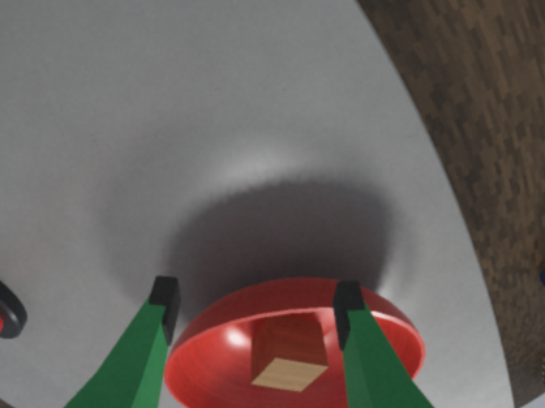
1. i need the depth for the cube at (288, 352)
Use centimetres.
Estimated at 25.2cm.
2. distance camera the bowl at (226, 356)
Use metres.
Roughly 0.298m from the viewpoint.
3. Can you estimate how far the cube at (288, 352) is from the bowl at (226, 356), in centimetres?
I get 7.3cm.
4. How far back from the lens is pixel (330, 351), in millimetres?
Estimated at 311mm.
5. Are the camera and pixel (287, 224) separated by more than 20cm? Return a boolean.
true
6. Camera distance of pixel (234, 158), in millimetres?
Its depth is about 209mm.
